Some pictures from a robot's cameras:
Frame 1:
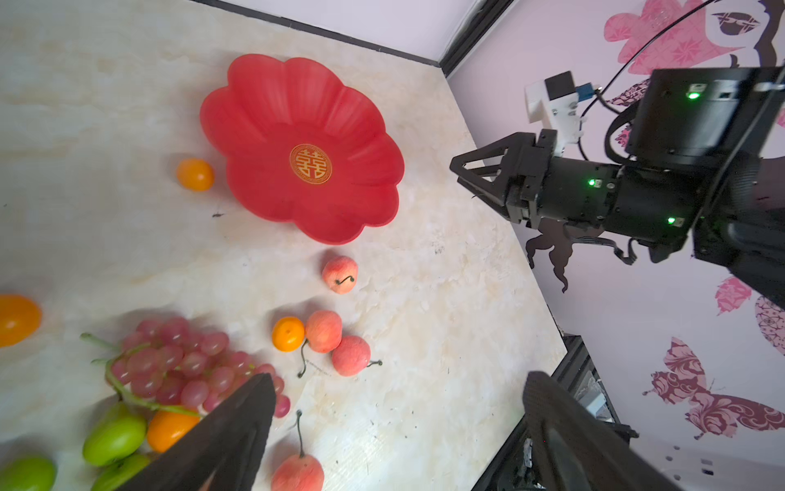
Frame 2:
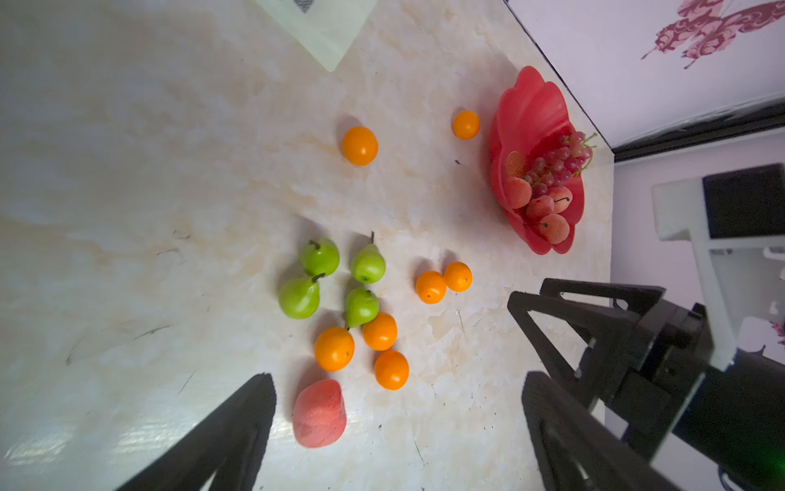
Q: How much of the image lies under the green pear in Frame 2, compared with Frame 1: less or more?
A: More.
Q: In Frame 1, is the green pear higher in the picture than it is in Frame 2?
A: No.
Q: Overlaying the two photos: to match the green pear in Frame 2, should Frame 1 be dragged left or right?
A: Right.
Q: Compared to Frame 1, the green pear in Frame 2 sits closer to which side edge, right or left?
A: Right.
